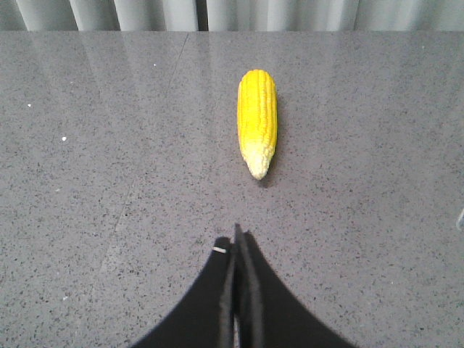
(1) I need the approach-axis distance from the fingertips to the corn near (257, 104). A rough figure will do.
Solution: Approximately 0.32 m
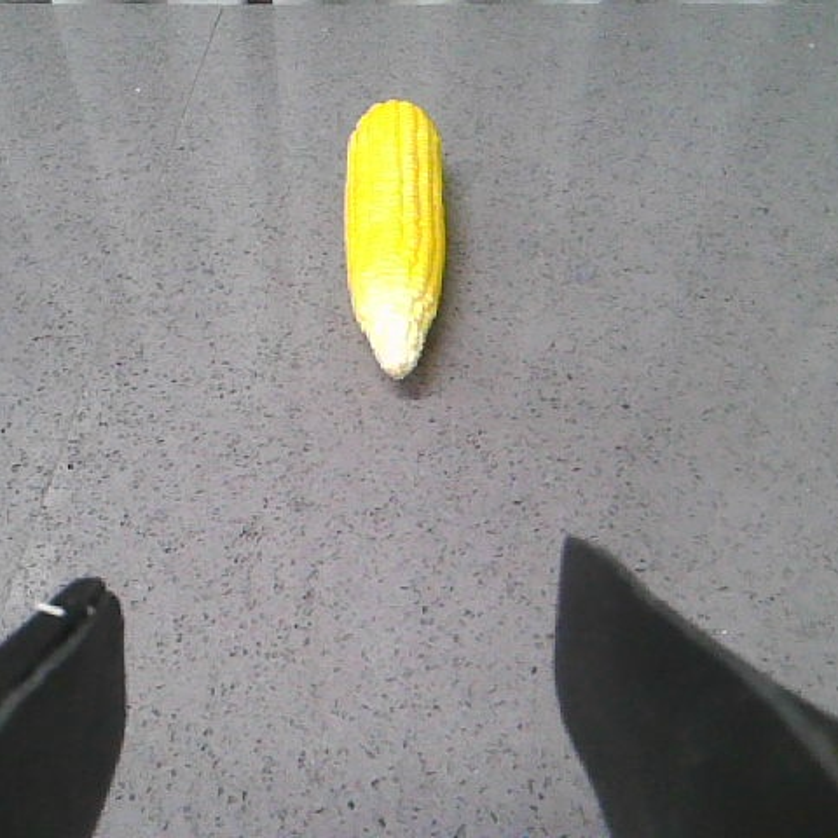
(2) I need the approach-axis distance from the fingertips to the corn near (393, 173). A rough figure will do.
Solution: Approximately 0.33 m
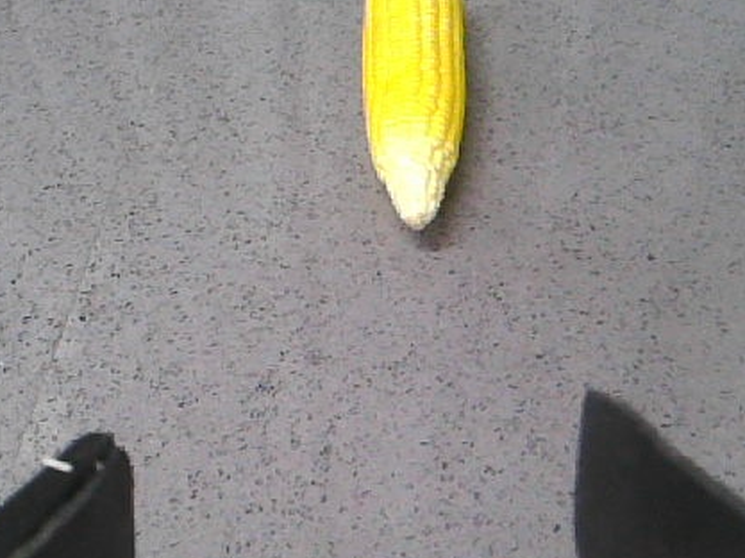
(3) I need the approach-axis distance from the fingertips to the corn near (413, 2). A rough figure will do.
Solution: Approximately 0.34 m
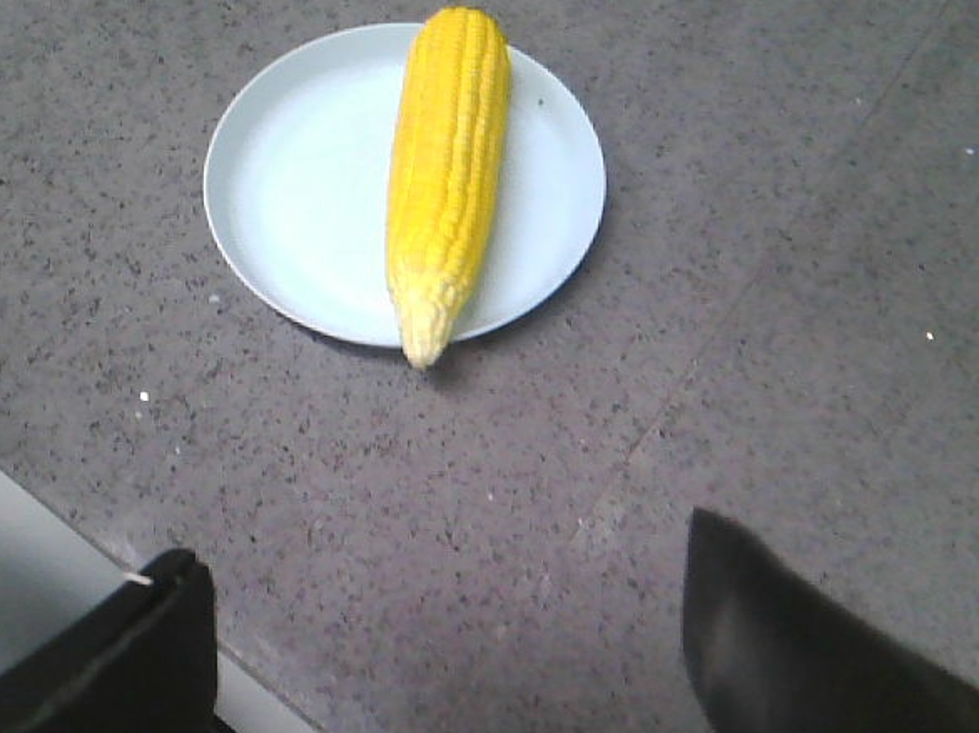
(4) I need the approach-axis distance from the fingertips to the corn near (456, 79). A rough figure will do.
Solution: Approximately 0.29 m
